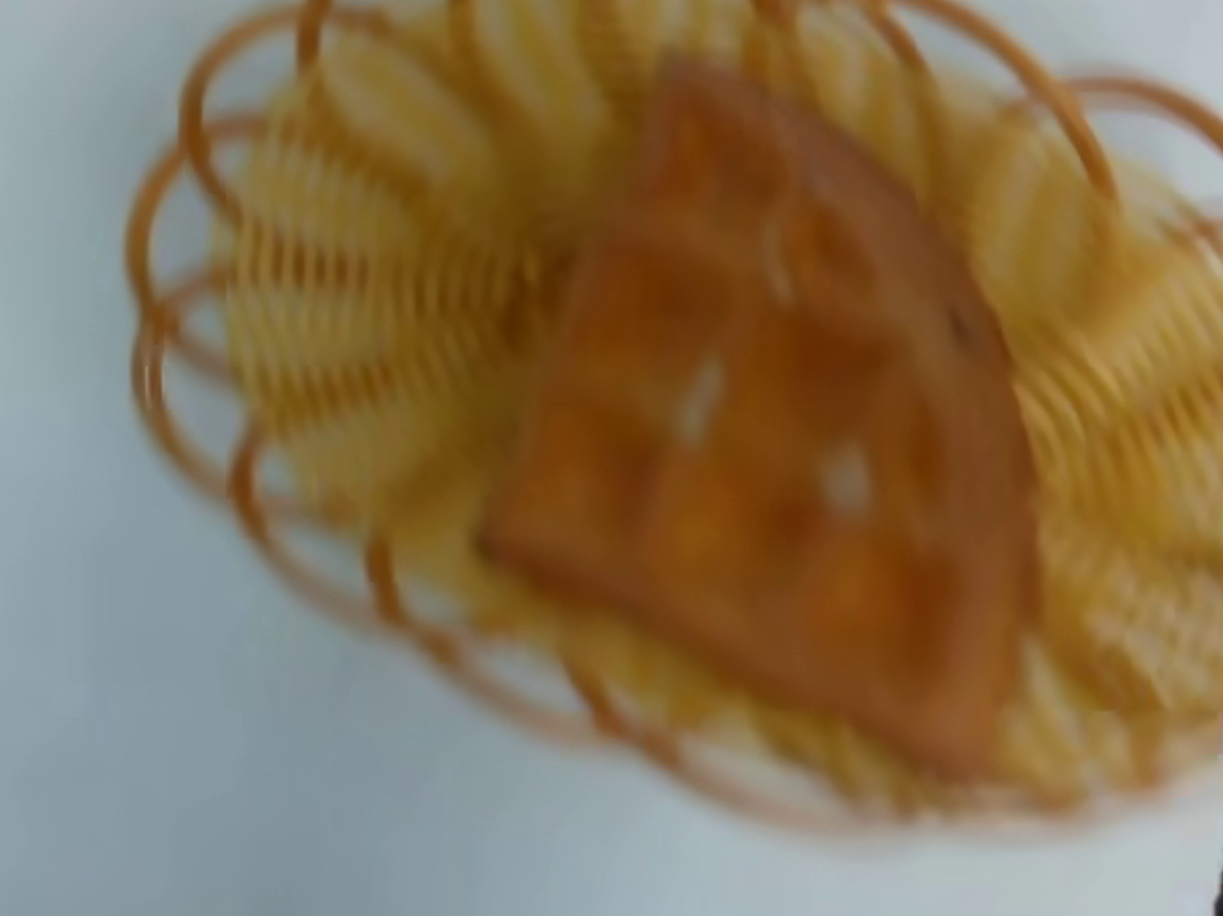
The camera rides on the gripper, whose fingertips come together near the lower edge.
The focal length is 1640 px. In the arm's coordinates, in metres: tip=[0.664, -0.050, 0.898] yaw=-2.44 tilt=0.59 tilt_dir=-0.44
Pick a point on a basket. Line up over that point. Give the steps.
Basket: at (405, 198)
Spot straight below the gripper: (809, 800)
Error right in the picture: about -0.064 m
Error up in the picture: about 0.100 m
Picture right, in the arm's axes = (cos(yaw), sin(yaw)) = (cos(-2.44), sin(-2.44)) = (-0.764, -0.645)
Picture up, in the arm's axes = (-sin(yaw), cos(yaw)) = (0.645, -0.764)
Move = error right * picture right + error up * picture up = -0.064 * (-0.764, -0.645) + 0.100 * (0.645, -0.764) = (0.113, -0.035) m
New position = tip + move = (0.664, -0.050) + (0.113, -0.035) = (0.777, -0.085) m
Distance to move = sqrt(0.113^2 + (-0.035)^2) = 0.118 m
Lined up to begin with (within 0.02 m)? 0.118 >= 0.02, so no
